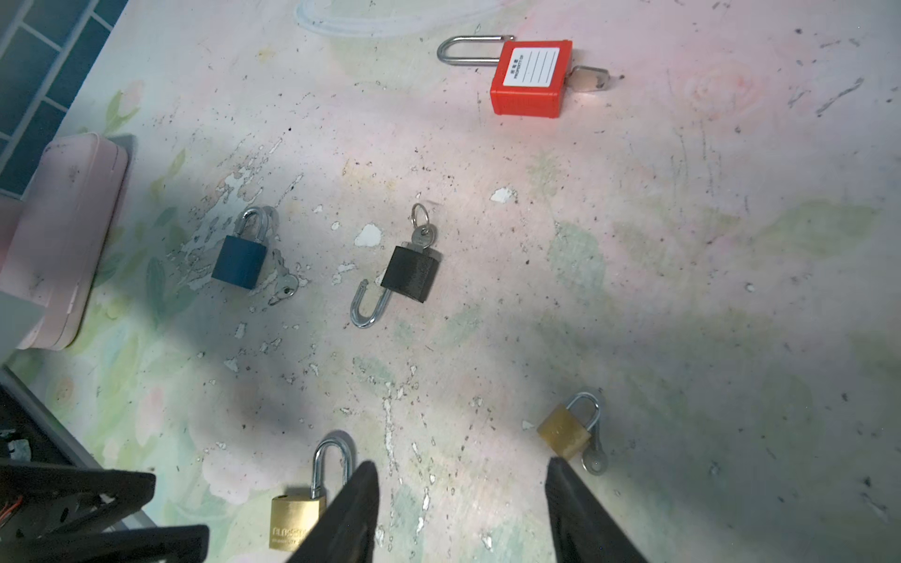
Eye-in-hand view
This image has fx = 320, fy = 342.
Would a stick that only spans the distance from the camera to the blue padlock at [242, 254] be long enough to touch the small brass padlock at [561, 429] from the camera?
yes
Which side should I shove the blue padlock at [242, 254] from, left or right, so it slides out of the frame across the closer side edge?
right
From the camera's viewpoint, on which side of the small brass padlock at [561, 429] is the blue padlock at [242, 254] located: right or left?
left
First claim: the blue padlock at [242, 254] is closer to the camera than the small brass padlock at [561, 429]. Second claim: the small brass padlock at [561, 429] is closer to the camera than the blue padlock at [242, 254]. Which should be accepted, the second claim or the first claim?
the second claim
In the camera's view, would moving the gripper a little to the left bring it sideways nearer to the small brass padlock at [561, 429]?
no
